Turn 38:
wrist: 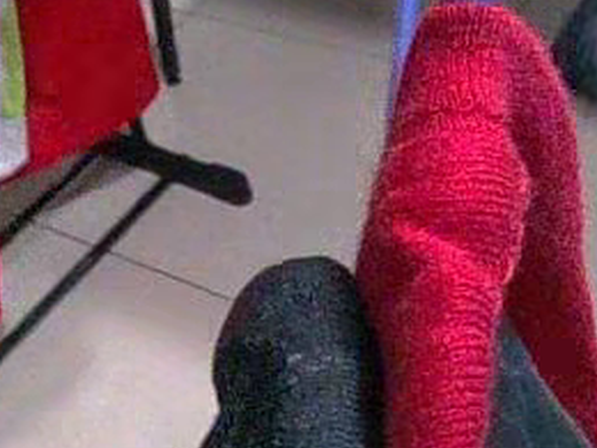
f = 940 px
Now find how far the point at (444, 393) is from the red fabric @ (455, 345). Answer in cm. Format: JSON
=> {"result_cm": 0.4}
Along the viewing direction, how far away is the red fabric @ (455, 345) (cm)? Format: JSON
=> {"result_cm": 6.3}
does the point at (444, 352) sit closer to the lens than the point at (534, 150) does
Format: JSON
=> {"result": true}
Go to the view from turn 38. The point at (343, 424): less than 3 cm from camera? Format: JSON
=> {"result": false}
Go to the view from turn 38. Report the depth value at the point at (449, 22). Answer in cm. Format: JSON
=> {"result_cm": 8.1}
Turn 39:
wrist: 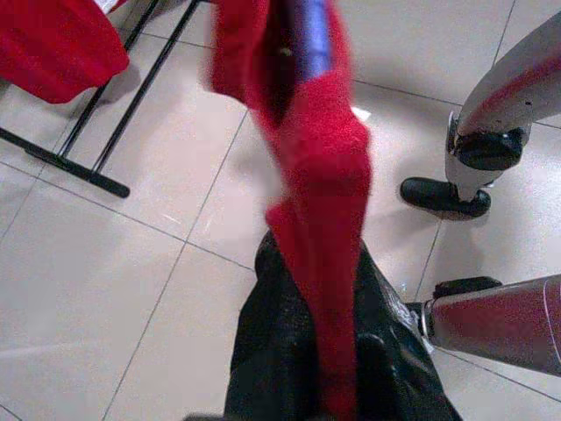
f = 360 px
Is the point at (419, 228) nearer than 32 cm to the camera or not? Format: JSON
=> {"result": false}
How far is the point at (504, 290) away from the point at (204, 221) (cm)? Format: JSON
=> {"result_cm": 68.3}
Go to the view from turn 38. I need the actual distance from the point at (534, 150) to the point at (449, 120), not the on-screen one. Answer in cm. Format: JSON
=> {"result_cm": 1.1}
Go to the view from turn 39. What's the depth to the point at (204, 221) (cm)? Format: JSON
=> {"result_cm": 89.1}
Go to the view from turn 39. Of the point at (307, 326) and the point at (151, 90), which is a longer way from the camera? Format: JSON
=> {"result": "point at (151, 90)"}
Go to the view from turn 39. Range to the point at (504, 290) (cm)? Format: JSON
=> {"result_cm": 35.4}
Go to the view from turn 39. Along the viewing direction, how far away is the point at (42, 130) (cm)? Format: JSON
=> {"result_cm": 106.3}
